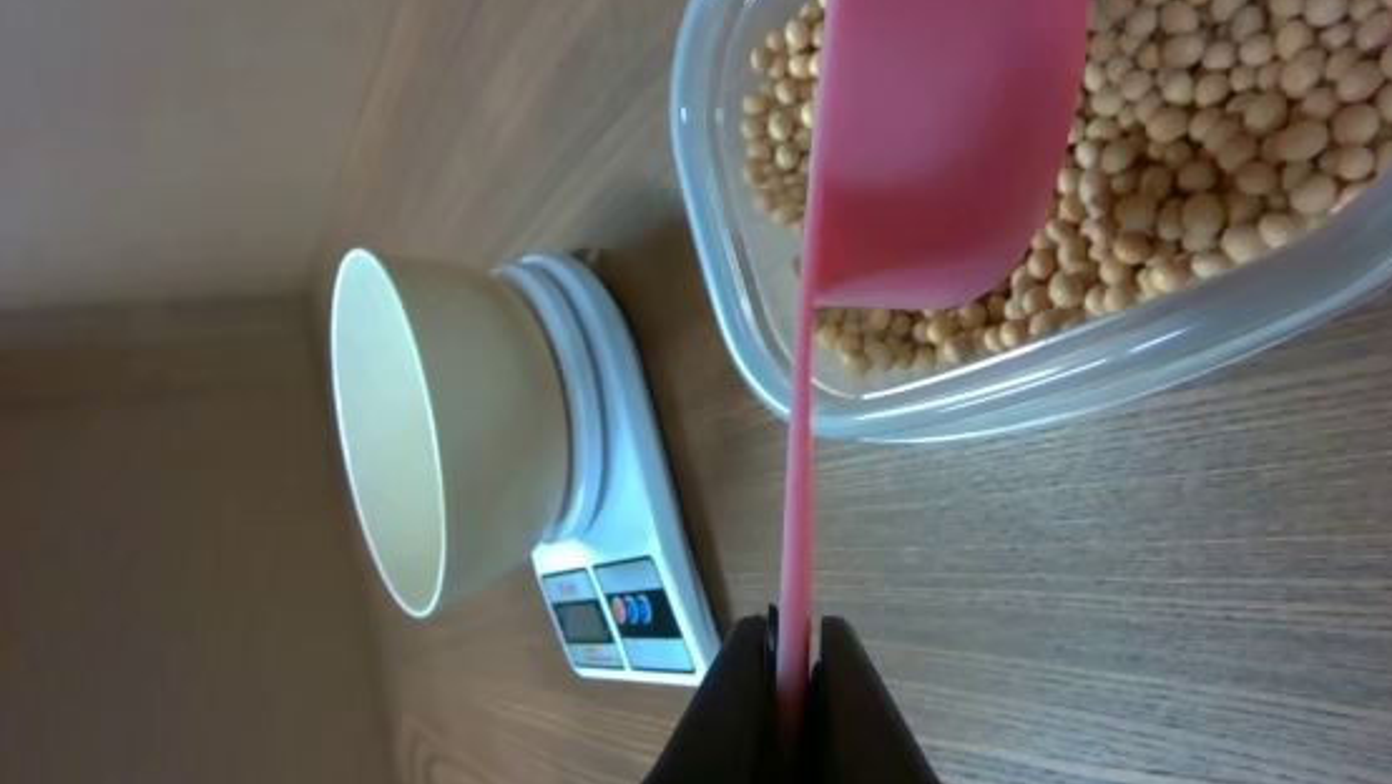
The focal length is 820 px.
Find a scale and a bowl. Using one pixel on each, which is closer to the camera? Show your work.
Scale: pixel (611, 559), depth: about 38.6 cm
Bowl: pixel (1159, 345), depth: about 12.3 cm
Compare the depths: 12.3 < 38.6
Closer: bowl
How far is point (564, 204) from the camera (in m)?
0.426
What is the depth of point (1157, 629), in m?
0.201
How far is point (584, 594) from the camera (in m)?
0.420
